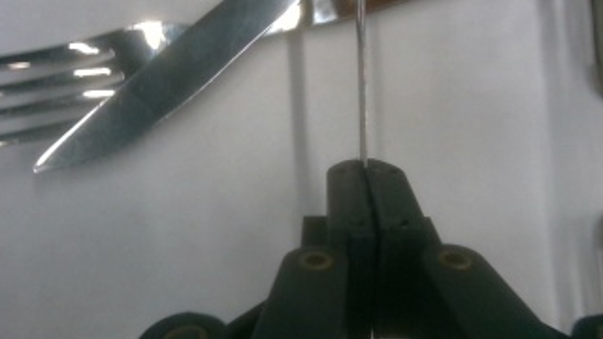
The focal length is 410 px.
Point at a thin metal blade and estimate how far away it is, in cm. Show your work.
Pixel: (195, 59)
Edges: (177, 38), (212, 80)
Size in the image = √((212 - 177)² + (80 - 38)²) = 55 px
Actual size ≈ 1.5 cm
Depth = focal length · actual size / size in the image = 410 · 1.5 / 55 = 11.2 cm
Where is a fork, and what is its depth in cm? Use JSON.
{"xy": [100, 59], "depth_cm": 11.0}
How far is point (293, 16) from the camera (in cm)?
12.1
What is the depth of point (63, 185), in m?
0.107
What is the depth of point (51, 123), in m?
0.106
